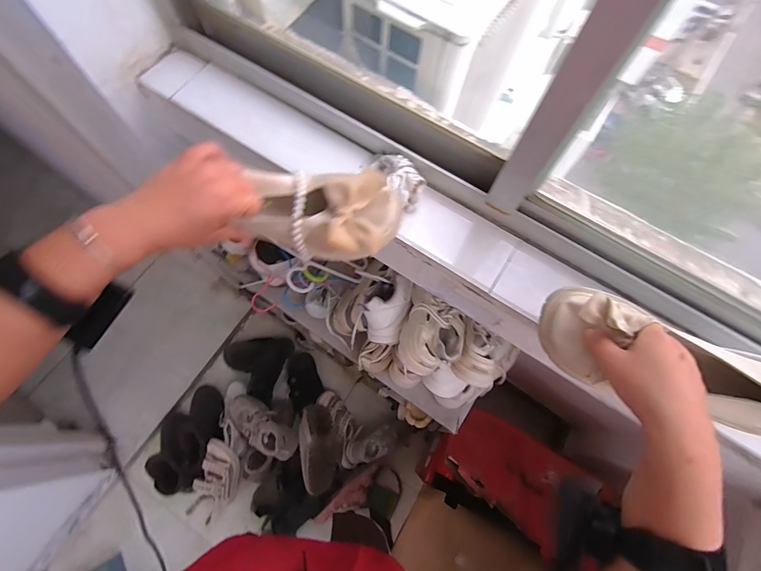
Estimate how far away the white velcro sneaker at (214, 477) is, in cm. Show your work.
Edge pixels: (232, 450), (203, 524)
Real size parallel to the image plane ≈ 25.3 cm
Apparent size = √((232 - 203)² + (524 - 450)²) = 79 px
Focal length ≈ 370 px
Distance from the camera = focal length · real size / apparent size = 370 · 25.3 / 79 = 118.5 cm
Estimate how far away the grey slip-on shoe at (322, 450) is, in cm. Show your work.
Edge pixels: (316, 403), (324, 492)
Real size parallel to the image plane ≈ 28.9 cm
Apparent size = √((324 - 316)² + (492 - 403)²) = 89 px
Distance from the camera = focal length · real size / apparent size = 370 · 28.9 / 89 = 120.1 cm
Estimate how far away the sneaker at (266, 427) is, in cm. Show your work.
Edge pixels: (230, 401), (293, 453)
Real size parallel to the image plane ≈ 27.3 cm
Apparent size = √((293 - 230)² + (453 - 401)²) = 82 px
Distance from the camera = focal length · real size / apparent size = 370 · 27.3 / 82 = 123.2 cm
